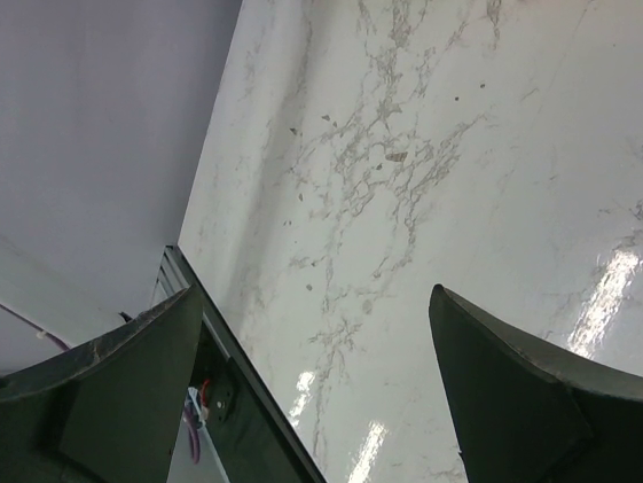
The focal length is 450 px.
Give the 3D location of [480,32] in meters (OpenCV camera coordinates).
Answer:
(0.120, -0.158, 0.335)

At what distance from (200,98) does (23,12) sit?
0.277m

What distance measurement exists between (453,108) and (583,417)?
31.9cm

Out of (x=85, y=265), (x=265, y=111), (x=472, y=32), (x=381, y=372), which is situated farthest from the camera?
(x=85, y=265)

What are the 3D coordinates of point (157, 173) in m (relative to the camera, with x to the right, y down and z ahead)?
(-0.299, -0.124, 0.814)

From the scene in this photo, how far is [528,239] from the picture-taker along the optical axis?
287 millimetres

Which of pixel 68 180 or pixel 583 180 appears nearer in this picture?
pixel 583 180

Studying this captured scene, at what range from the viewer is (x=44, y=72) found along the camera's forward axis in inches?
26.21

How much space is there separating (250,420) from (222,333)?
0.137 meters

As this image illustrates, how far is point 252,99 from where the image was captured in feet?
2.105

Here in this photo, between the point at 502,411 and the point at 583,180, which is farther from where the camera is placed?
the point at 583,180

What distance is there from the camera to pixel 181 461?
27.20 inches

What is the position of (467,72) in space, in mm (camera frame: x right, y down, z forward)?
(111, -129, 341)

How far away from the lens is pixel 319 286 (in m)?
0.463

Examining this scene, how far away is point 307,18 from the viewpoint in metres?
0.544

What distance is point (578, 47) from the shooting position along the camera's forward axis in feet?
0.900

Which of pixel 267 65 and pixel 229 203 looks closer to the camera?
pixel 267 65

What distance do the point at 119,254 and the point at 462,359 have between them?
32.86 inches

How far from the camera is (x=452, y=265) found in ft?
1.091

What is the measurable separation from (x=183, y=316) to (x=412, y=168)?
11.21 inches

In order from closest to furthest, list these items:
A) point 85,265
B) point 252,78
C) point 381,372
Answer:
point 381,372 < point 252,78 < point 85,265

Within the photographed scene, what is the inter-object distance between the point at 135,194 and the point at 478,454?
31.86 inches

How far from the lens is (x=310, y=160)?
1.652ft
